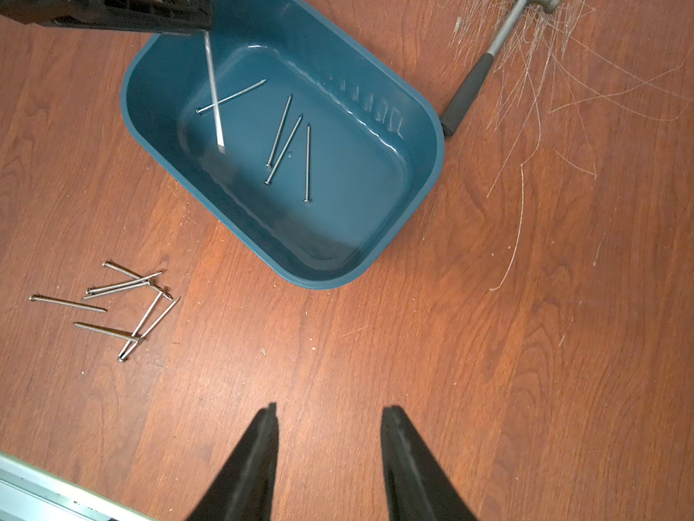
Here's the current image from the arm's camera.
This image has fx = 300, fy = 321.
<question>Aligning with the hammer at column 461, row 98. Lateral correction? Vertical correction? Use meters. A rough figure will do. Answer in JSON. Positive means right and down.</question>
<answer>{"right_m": 0.11, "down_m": -0.09}</answer>
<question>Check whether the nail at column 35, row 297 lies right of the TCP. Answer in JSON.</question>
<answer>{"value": false}</answer>
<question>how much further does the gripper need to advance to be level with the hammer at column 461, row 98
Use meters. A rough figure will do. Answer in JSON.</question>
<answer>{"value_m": 0.25}</answer>
